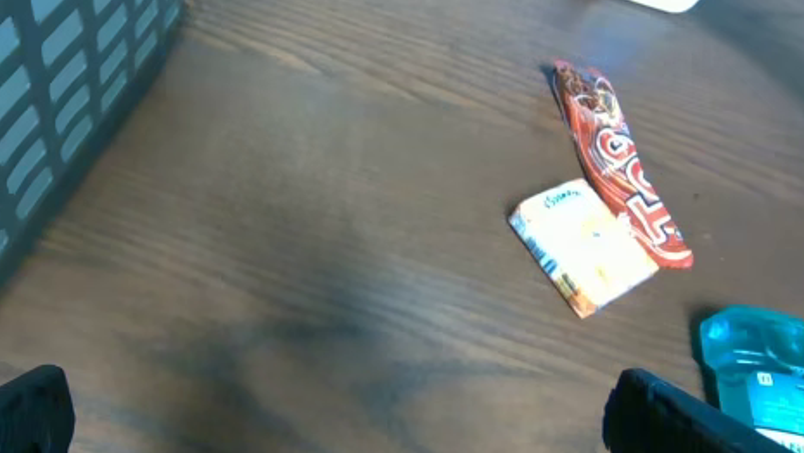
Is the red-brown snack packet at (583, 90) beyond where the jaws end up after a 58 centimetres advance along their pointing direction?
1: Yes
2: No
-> 2
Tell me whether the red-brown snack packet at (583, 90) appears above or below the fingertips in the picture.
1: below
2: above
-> 2
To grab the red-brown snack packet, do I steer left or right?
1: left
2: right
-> 2
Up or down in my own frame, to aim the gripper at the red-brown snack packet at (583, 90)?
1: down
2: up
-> 1
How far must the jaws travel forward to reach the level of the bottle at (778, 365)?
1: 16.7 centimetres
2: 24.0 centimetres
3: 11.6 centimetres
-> 1
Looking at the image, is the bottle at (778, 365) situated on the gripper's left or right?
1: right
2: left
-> 1
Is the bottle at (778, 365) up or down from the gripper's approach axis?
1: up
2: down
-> 2
